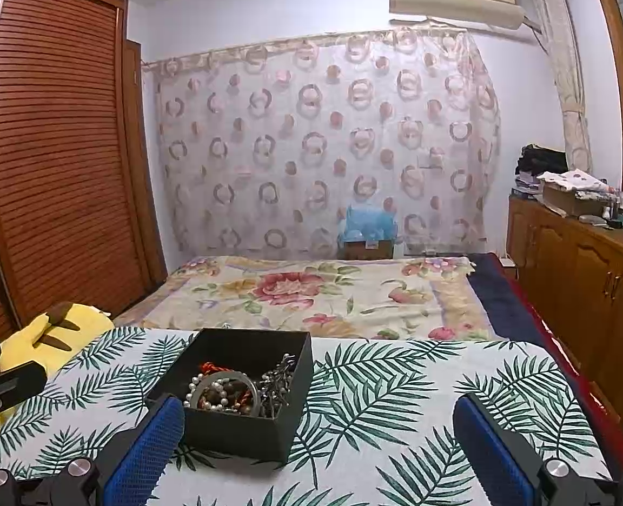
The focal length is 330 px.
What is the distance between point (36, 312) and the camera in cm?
75.7

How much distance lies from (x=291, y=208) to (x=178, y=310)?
126.4 centimetres

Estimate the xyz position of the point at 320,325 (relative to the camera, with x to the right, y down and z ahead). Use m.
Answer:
(0.027, 0.215, 0.979)

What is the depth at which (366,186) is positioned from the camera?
2141 millimetres

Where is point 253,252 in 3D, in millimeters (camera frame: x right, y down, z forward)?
(-407, -10, 2345)

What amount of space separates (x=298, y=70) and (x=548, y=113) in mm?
1705

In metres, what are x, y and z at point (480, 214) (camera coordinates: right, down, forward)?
(1.114, -0.287, 2.013)

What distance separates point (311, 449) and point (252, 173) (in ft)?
6.88

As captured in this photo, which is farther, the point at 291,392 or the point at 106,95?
the point at 106,95

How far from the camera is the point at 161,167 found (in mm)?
2234

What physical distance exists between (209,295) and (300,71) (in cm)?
156.0

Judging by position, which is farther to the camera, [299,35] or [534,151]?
[299,35]

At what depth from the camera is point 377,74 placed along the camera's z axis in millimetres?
1900

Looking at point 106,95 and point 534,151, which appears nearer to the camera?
point 106,95

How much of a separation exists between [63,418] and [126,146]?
1.27m

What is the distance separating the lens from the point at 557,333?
4.365ft

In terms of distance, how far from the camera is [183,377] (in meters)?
0.31

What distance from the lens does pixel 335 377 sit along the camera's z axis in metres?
0.35

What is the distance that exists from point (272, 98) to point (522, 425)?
219.6cm

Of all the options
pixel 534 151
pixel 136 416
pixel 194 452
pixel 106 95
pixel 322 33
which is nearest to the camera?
pixel 194 452

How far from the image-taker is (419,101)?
1.91 m

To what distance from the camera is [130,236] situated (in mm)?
1302

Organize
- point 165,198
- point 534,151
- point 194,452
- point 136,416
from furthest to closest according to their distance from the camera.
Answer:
point 165,198, point 534,151, point 136,416, point 194,452
